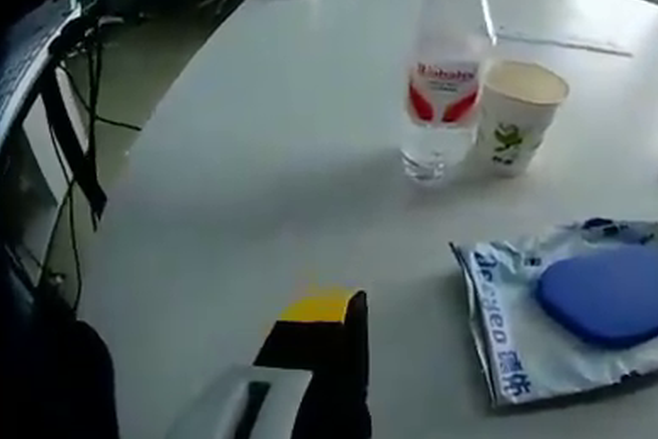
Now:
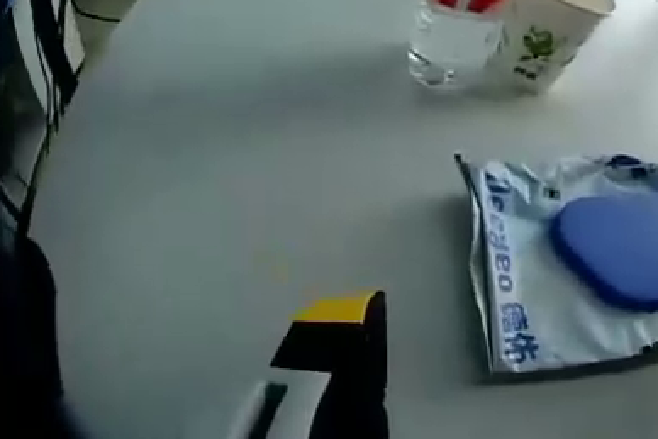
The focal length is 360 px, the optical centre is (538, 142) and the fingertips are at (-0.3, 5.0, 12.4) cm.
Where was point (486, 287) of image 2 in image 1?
[484, 341]
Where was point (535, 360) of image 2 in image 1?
[529, 393]
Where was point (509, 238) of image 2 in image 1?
[499, 301]
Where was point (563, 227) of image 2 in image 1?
[545, 287]
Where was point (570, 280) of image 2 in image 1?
[555, 328]
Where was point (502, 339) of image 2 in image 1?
[501, 379]
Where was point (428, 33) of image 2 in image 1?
[413, 140]
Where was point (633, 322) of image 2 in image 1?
[612, 357]
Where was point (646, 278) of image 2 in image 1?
[622, 320]
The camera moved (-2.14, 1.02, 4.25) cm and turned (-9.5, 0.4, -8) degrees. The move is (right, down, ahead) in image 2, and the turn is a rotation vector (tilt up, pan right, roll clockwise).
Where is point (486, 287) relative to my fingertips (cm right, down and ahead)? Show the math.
Same point in image 1: (484, 341)
Lens distortion: too large to triangulate
Depth ≈ 14.7 cm
Right of the camera ≈ -2.3 cm
Down from the camera ≈ 6.4 cm
From the fingertips = (right, down, depth) − fingertips = (-2.3, 6.4, 14.7) − (-0.3, 5.0, 12.4) = (-2.0, 1.4, 2.3) cm
Would closing now pinch that exact spot? no
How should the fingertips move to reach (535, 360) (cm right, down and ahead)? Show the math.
Same point in image 1: (529, 393)
Lens distortion: too large to triangulate
Depth ≈ 13.5 cm
Right of the camera ≈ -0.2 cm
Down from the camera ≈ 9.4 cm
From the fingertips = (right, down, depth) − fingertips = (-0.2, 9.4, 13.5) − (-0.3, 5.0, 12.4) = (0.1, 4.4, 1.1) cm
Would closing now pinch that exact spot? no
